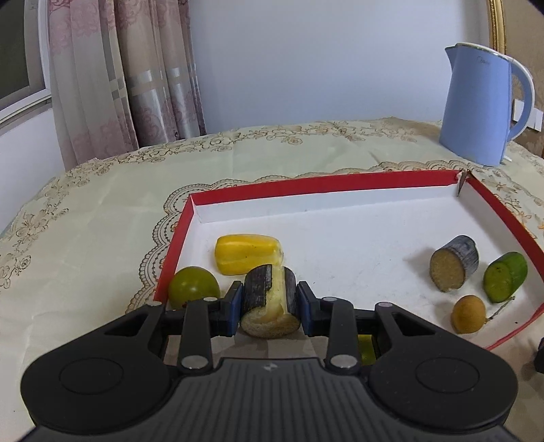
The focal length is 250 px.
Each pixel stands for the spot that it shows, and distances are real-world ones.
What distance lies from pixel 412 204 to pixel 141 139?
0.787 meters

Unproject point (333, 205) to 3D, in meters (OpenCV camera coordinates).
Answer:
(0.062, -0.021, 0.247)

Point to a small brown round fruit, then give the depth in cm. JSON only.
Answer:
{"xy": [468, 313], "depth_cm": 12.1}

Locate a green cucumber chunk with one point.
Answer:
(505, 281)

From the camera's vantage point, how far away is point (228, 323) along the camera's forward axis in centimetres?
9.7

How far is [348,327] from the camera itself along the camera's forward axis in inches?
3.04

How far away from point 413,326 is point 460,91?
1.588 feet

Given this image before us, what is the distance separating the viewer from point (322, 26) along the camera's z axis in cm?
76.3

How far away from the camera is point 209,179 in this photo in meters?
0.327

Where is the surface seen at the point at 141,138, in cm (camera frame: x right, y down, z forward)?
(-41.8, -28.7, 71.9)

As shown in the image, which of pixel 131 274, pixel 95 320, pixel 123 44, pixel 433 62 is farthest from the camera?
pixel 433 62

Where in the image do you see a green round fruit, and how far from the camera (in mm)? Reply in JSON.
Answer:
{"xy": [193, 287], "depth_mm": 148}

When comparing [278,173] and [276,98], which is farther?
[276,98]

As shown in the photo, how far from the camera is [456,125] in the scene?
0.360 m

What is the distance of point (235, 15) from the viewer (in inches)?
31.85

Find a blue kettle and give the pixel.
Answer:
[485,109]

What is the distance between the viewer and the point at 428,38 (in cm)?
64.5

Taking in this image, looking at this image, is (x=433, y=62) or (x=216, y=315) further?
(x=433, y=62)

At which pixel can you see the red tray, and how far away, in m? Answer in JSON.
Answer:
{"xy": [320, 185], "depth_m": 0.240}

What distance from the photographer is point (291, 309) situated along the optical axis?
0.405 ft

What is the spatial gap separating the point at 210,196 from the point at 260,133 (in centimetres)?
26.7

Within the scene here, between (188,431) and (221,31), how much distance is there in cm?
124.2
